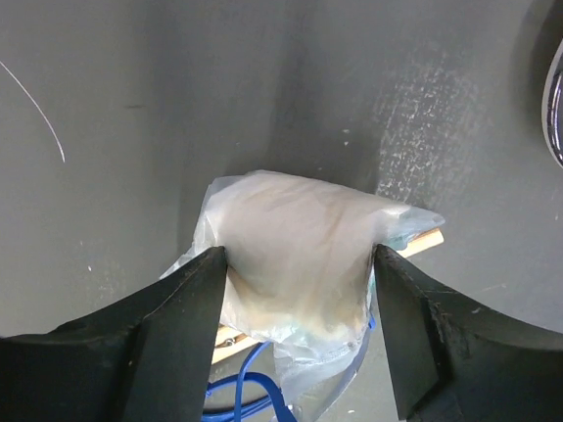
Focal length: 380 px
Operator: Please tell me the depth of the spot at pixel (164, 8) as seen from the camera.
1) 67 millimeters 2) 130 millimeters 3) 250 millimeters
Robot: 2
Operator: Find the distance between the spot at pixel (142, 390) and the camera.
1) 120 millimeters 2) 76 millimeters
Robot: 2
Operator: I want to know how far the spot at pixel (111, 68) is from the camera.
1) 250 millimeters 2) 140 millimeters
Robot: 2
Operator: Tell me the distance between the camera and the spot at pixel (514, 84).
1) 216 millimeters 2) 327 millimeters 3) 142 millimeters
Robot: 3
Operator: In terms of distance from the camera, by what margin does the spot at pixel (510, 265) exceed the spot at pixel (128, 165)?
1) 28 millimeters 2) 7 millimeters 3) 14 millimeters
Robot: 1
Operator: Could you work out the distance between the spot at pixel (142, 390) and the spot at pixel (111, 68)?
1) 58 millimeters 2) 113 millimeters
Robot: 2
